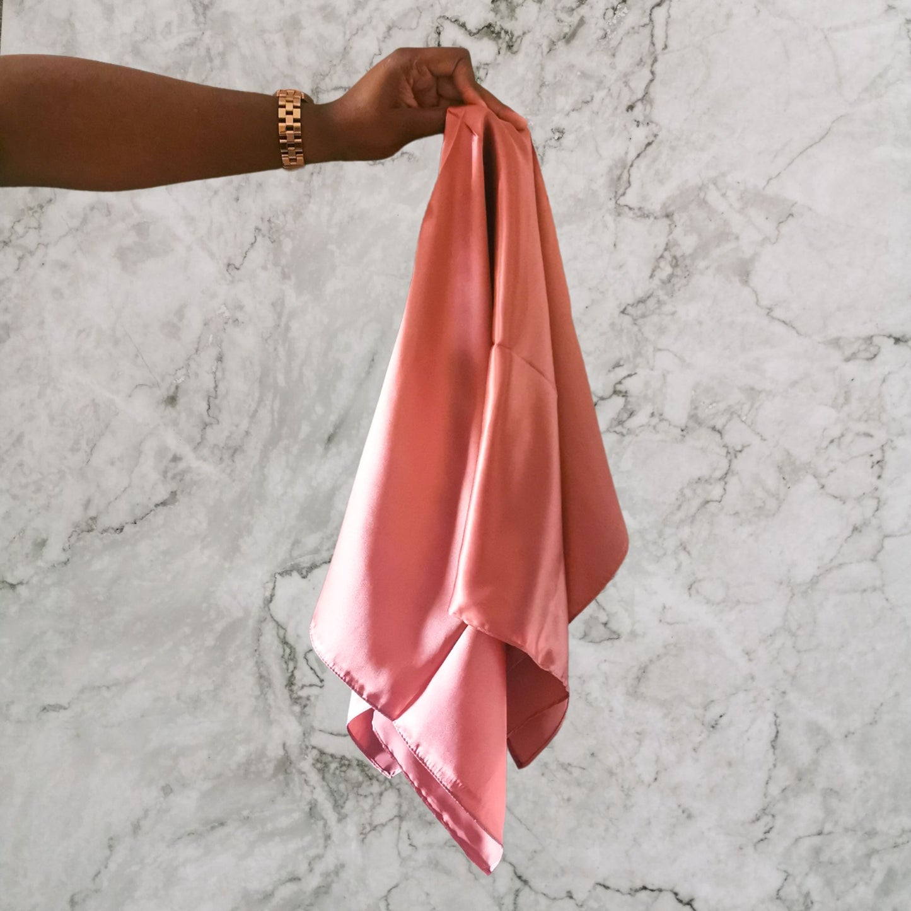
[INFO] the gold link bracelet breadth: 0.7 inches.
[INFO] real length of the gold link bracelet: 2.5 inches.
